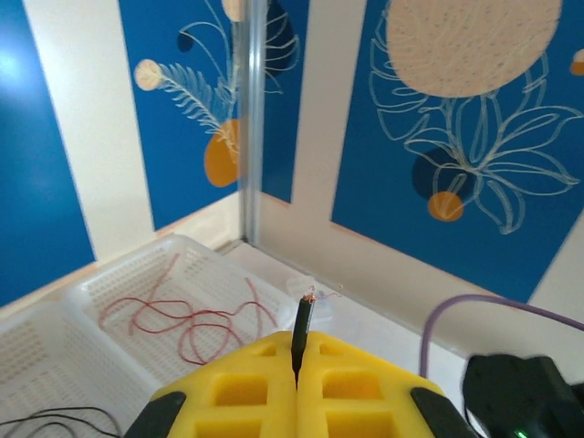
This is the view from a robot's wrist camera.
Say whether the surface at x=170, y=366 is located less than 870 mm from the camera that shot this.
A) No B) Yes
B

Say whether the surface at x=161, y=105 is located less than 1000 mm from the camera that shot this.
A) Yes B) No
A

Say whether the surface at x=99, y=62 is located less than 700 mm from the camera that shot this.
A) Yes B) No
A

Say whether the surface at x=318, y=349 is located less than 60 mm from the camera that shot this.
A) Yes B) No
B

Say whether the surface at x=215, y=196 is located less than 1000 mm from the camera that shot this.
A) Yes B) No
A

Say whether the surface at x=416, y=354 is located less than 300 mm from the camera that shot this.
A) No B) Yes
A

